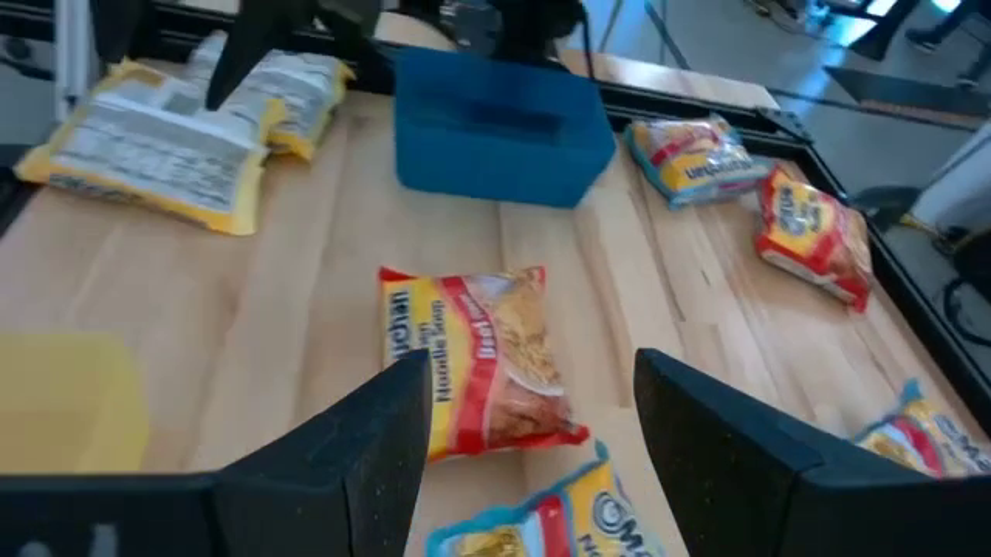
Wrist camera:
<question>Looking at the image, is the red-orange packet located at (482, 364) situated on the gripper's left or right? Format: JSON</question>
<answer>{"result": "left"}</answer>
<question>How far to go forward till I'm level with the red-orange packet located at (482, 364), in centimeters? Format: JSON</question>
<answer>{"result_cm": 15.4}</answer>
